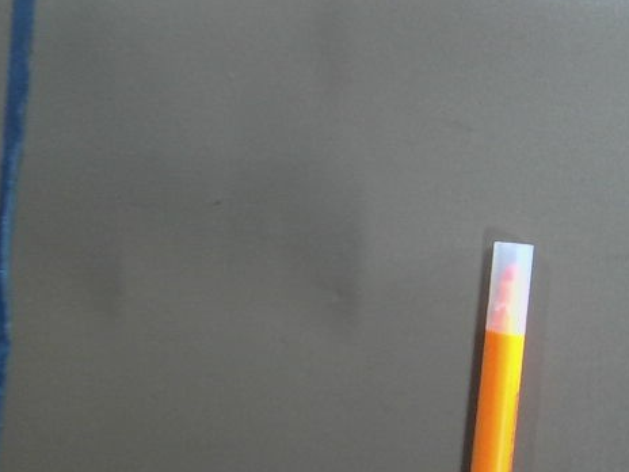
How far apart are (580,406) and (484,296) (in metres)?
0.059

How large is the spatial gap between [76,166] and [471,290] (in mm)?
175

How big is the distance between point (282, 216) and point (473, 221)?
8.0 centimetres

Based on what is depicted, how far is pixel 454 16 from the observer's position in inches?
10.27

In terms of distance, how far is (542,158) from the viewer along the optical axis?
257 millimetres

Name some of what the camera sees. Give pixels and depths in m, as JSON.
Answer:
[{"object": "orange pen", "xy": [496, 429], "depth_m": 0.250}]

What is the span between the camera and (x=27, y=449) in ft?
0.903

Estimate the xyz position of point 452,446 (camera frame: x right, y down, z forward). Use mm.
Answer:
(57, 87, 259)

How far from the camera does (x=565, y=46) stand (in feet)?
0.841

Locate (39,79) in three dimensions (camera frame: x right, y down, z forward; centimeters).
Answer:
(-11.8, -6.7, 27.7)

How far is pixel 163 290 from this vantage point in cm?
27.1

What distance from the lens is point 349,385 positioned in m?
0.264

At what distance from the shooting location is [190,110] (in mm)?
271

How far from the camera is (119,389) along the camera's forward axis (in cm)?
27.2

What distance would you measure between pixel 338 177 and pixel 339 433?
4.19 inches
